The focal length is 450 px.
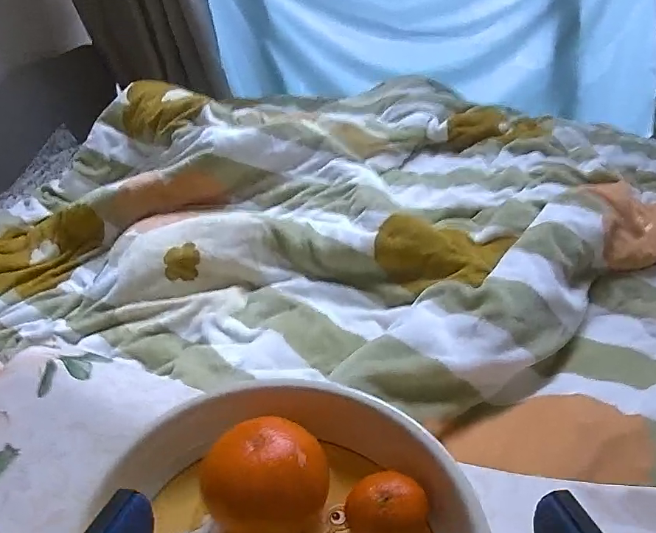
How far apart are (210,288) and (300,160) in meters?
0.305

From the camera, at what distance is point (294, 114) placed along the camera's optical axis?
993 millimetres

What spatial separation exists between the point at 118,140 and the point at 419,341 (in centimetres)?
90.6

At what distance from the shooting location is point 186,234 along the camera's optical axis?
70.4cm

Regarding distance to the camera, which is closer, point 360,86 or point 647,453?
point 647,453

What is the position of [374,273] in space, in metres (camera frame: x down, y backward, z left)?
(0.009, -0.594, -0.061)

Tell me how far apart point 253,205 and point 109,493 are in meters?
0.650

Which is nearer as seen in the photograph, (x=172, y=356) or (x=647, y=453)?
(x=647, y=453)

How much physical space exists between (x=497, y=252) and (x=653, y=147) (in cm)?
61.0

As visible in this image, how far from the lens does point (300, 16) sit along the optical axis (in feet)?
4.196

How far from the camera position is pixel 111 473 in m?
0.196

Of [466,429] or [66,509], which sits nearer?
[66,509]

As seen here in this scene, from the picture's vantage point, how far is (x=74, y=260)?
0.851 m

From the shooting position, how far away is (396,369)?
0.410m

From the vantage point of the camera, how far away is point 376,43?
1.249 metres

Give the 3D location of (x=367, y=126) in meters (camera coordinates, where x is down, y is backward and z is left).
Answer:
(-0.292, -0.909, -0.078)

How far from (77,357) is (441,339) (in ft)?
1.107

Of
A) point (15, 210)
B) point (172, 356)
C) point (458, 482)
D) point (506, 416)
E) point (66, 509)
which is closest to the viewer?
point (458, 482)

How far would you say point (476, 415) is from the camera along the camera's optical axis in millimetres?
398

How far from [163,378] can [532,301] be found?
0.364 meters

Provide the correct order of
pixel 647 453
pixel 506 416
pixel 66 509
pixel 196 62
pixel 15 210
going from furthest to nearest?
pixel 196 62
pixel 15 210
pixel 506 416
pixel 647 453
pixel 66 509

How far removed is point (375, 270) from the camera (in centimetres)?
59.4

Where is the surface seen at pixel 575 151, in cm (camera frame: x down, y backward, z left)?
(-24.5, -76.4, -46.4)
